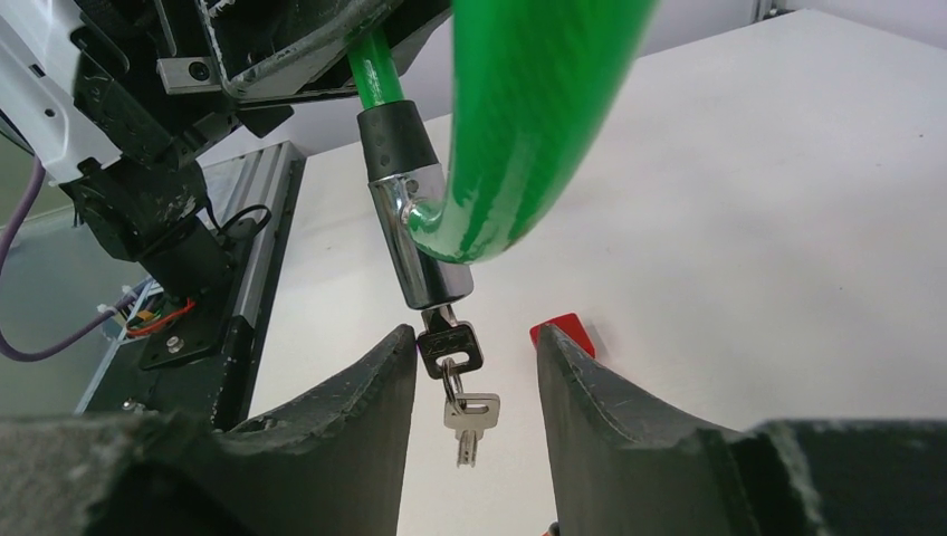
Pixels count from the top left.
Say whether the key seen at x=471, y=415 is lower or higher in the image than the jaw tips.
The key seen at x=471, y=415 is lower in the image.
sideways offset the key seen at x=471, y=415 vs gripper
Around 0.1 centimetres to the left.
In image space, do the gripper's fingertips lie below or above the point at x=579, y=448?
In the photo, the gripper's fingertips are above the point at x=579, y=448.
